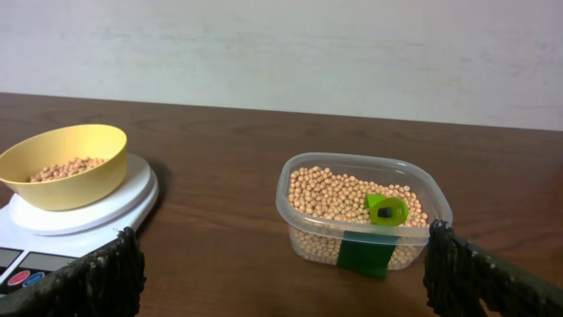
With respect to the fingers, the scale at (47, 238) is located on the left.
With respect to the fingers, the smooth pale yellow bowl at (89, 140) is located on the left.
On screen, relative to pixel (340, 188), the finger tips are lower.
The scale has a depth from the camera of 27.5 cm.
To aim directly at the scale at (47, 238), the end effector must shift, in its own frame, down.
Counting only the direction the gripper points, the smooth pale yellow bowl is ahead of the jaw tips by 25.4 cm.
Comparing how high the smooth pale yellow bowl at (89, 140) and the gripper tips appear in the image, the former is higher.
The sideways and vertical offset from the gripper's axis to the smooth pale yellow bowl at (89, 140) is 23.6 cm left and 5.6 cm down.
